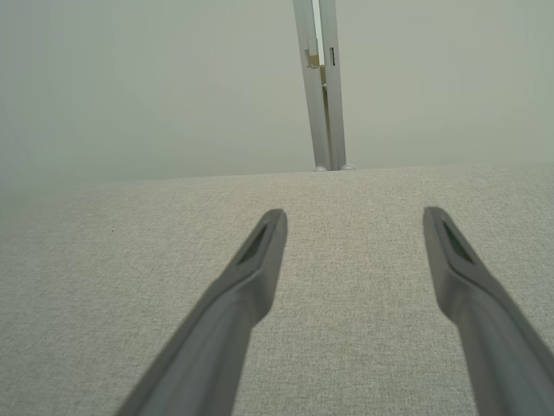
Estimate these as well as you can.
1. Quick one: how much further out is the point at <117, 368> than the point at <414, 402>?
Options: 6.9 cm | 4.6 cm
6.9 cm
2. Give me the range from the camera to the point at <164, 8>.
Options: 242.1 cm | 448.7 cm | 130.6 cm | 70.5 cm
70.5 cm
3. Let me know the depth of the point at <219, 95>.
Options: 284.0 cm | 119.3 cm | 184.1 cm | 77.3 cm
77.3 cm
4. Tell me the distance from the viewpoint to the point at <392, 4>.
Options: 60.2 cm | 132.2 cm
60.2 cm
